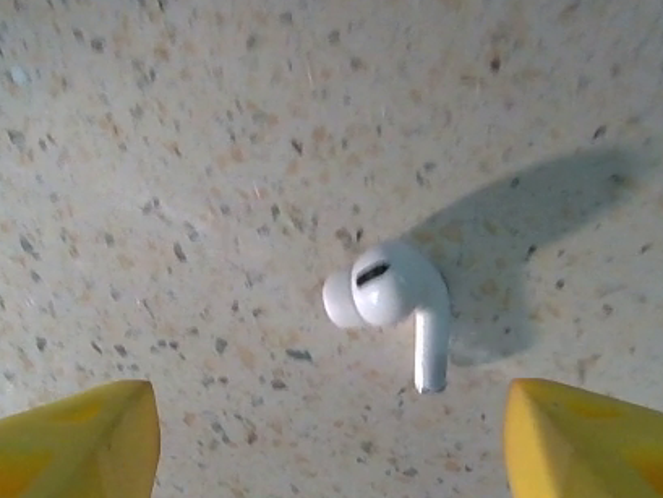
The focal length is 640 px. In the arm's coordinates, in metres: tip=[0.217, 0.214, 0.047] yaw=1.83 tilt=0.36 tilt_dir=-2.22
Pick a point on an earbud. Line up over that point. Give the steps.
Earbud: pixel (391, 283)
Going straight down, the gripper lands at: (362, 333)
Gap right in the picture ≈ 0.006 m
Gap up in the picture ≈ 0.012 m
Picture right, in the arm's axes = (cos(yaw), sin(yaw)) = (cos(1.83), sin(1.83)) = (-0.256, 0.967)
Picture up, in the arm's axes = (-sin(yaw), cos(yaw)) = (-0.967, -0.256)
Move = gap right · picture right + gap up · picture up = 0.006 · (-0.256, 0.967) + 0.012 · (-0.967, -0.256) = (-0.013, 0.003) m
Target = tip + move = (0.217, 0.214) + (-0.013, 0.003) = (0.204, 0.217) m
Distance to move = √((-0.013)² + 0.003²) = 0.013 m
Lined up before the move (within 0.02 m)? 0.013 < 0.02, so yes
